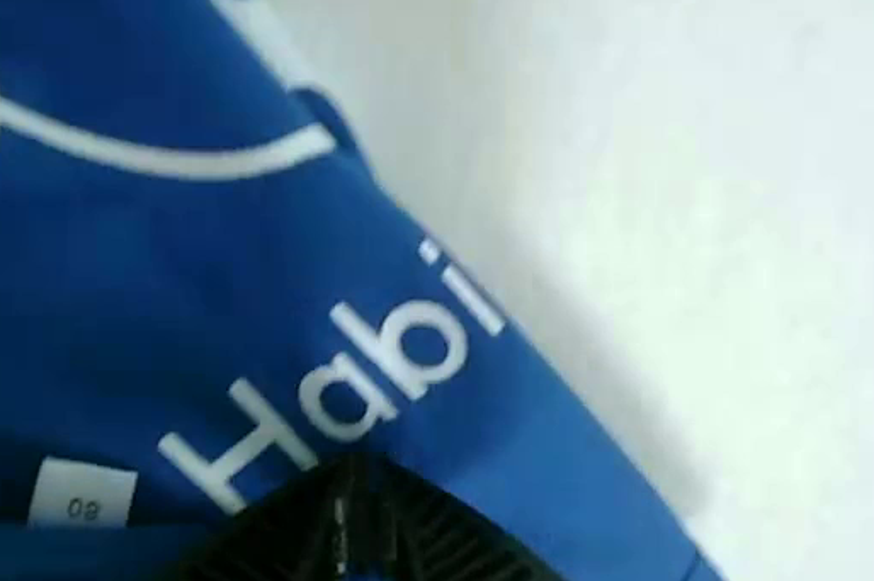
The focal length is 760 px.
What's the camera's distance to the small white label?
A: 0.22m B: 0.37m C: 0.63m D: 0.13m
D
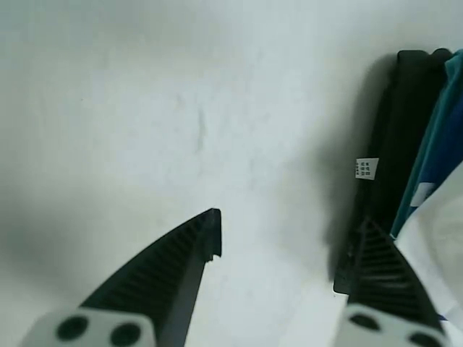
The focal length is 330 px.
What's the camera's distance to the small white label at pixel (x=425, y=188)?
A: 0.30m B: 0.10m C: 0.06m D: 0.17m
D
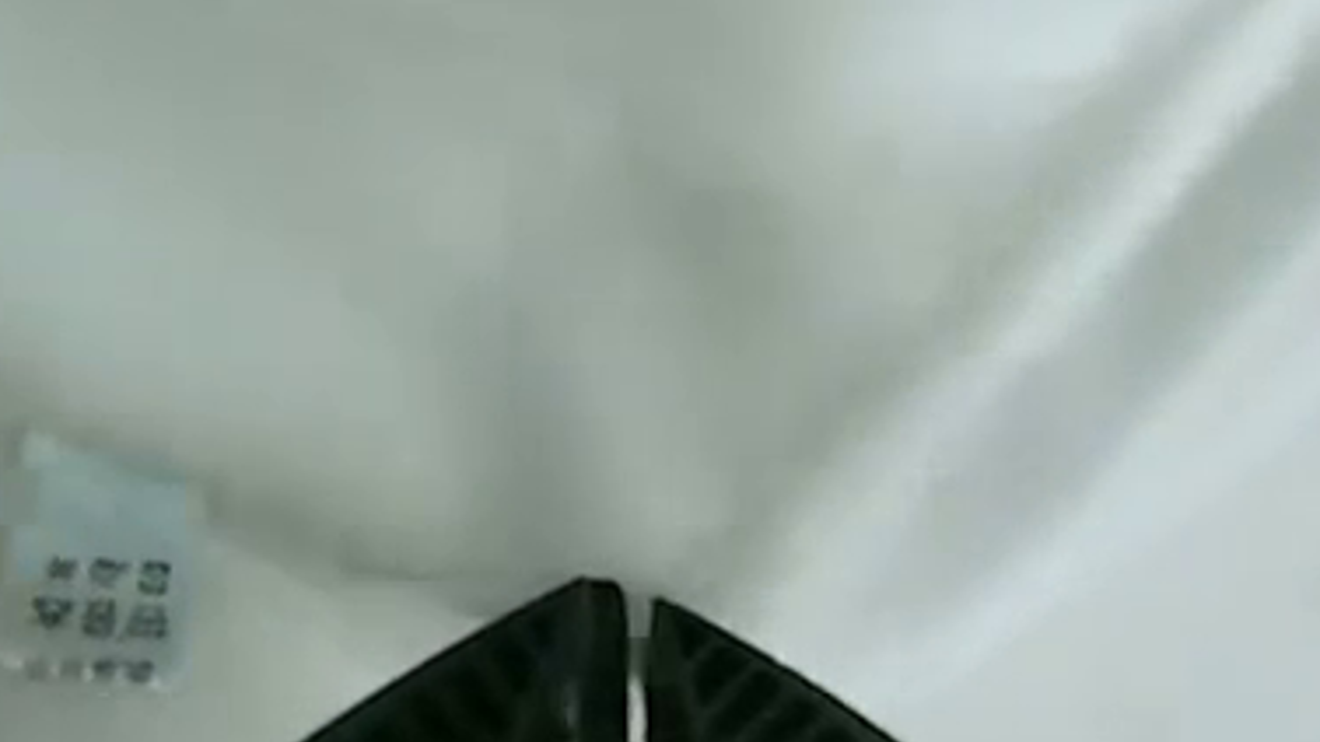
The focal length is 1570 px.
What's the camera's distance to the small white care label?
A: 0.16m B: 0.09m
A
